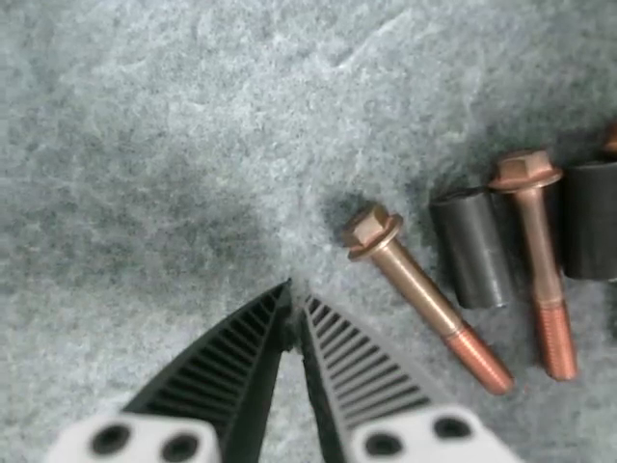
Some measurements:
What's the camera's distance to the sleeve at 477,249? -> 12.8 cm
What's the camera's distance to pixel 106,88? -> 14.2 cm
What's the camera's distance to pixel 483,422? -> 14.9 cm
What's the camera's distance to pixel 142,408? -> 8.3 cm
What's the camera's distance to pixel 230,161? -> 14.2 cm
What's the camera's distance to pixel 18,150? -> 14.6 cm
